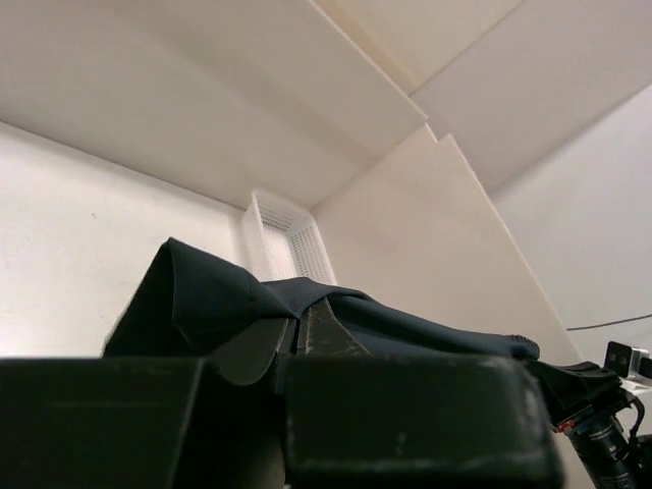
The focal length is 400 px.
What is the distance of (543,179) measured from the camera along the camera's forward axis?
1270 mm

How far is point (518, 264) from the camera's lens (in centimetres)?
86.5

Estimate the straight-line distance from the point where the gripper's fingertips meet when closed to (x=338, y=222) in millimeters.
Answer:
1065

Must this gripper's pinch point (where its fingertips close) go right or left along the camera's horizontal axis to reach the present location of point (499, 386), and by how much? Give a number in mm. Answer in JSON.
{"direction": "right", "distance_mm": 20}

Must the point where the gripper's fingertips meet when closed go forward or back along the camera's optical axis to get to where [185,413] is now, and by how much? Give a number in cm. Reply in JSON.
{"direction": "back", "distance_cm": 11.5}

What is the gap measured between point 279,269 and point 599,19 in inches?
40.91

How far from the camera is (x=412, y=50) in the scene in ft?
3.113

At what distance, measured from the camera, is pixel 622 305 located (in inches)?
42.16

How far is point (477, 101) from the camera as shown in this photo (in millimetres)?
1101

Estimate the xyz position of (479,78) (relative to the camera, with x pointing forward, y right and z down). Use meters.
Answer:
(1.040, 0.422, -0.444)

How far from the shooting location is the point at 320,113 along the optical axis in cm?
95.1

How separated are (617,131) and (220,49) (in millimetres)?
1141

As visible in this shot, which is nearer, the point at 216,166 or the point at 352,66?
the point at 352,66

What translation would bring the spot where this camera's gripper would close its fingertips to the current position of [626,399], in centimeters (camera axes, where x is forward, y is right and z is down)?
(31.3, 36.5, 16.0)

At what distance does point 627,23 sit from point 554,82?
190mm

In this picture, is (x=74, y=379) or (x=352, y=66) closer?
(x=74, y=379)

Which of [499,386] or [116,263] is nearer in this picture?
[499,386]

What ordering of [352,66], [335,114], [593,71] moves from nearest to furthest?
[352,66] < [335,114] < [593,71]

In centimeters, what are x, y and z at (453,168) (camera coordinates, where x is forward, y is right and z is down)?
(100.1, 34.0, -20.0)

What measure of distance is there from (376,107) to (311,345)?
0.983 metres

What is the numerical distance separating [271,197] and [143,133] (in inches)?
15.41

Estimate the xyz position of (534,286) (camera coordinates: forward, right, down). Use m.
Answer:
(0.836, 0.455, 0.081)

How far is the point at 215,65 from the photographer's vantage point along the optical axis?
0.772 meters

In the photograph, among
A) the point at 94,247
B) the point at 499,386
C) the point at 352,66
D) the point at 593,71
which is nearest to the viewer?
the point at 499,386

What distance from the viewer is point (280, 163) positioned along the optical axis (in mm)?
1063

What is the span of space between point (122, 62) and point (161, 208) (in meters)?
0.330

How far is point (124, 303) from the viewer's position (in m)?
0.745
